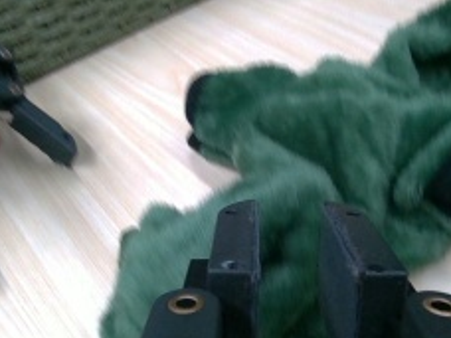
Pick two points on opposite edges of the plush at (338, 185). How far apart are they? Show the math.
True size ~ 14.5 cm
Edges: (187, 93), (444, 250)
Size in pixels = sqrt((444 - 187)**2 + (250 - 93)**2) = 301 px
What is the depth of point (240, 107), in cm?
21.5
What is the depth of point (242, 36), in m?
0.33
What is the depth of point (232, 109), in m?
0.22
